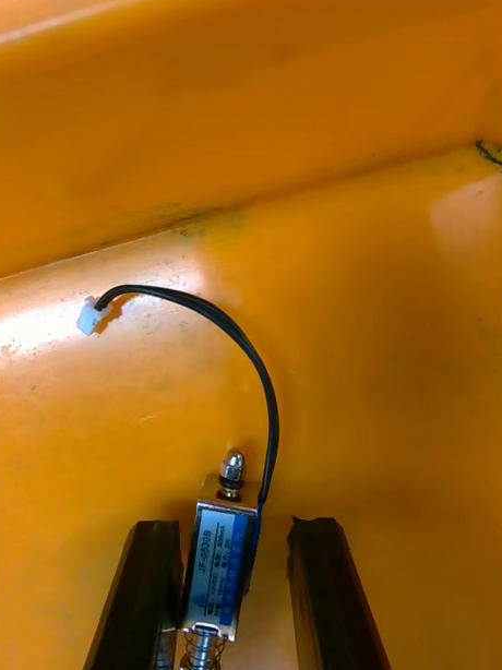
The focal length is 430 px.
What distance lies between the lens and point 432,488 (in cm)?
10.7

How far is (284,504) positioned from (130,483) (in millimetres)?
39

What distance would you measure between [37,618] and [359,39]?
0.142 m

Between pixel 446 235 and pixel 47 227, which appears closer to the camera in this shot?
pixel 47 227

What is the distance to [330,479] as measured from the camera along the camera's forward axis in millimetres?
107

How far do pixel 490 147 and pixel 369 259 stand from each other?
39 millimetres

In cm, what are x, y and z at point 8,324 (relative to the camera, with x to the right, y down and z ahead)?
(-6.1, -0.3, 10.5)

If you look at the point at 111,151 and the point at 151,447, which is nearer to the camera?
the point at 111,151

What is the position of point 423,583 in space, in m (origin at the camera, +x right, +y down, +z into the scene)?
(0.043, 0.062, 0.108)

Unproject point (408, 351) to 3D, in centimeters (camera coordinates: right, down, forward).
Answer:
(3.8, 0.4, 10.5)

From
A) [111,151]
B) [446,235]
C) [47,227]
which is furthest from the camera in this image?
[446,235]

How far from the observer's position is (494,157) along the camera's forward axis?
0.102 m

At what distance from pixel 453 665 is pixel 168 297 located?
0.382 feet

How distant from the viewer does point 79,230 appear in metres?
0.088

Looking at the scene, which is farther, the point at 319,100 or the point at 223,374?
the point at 223,374

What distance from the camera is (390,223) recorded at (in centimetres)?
10.3

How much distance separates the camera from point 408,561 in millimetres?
108

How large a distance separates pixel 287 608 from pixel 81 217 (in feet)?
0.344

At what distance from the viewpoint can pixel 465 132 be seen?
93 millimetres

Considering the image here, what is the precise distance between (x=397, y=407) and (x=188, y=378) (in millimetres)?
52

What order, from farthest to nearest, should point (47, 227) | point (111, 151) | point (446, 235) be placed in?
point (446, 235)
point (47, 227)
point (111, 151)

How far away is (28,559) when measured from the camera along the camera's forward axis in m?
0.109

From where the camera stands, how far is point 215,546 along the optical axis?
9.2 cm
